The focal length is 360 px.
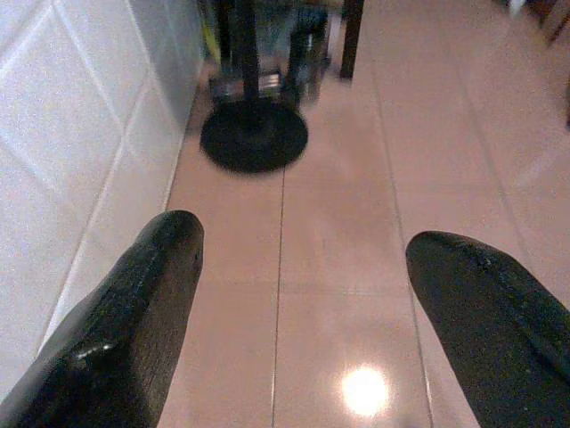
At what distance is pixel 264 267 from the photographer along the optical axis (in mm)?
790

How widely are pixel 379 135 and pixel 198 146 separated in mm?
486

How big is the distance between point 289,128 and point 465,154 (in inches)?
18.56

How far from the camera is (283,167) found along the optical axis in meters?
0.912

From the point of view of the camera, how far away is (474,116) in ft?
3.433

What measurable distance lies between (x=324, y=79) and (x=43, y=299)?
940 millimetres

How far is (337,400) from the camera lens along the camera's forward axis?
0.666m

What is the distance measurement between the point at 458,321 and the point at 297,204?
0.788 meters

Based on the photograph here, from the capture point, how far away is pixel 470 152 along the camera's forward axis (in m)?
0.970

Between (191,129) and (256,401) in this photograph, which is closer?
(256,401)

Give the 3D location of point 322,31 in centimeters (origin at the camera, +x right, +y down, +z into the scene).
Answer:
(8.9, -46.0, 92.9)

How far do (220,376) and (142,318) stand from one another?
0.690 m

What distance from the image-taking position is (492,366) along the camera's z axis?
2.72 inches

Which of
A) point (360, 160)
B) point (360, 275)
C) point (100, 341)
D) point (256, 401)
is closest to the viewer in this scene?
point (100, 341)

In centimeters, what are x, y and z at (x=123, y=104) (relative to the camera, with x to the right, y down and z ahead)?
(-26.6, -17.3, 58.8)

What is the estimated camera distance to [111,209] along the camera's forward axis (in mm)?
569

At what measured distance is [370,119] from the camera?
1023 millimetres

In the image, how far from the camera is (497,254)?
73 millimetres

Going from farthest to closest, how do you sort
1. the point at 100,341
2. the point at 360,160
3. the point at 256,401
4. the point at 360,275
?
1. the point at 360,160
2. the point at 360,275
3. the point at 256,401
4. the point at 100,341

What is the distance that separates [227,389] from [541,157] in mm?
968

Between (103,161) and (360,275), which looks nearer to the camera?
(103,161)

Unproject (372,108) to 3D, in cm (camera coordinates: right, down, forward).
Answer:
(24.4, -29.7, 104.6)

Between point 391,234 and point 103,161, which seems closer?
point 103,161
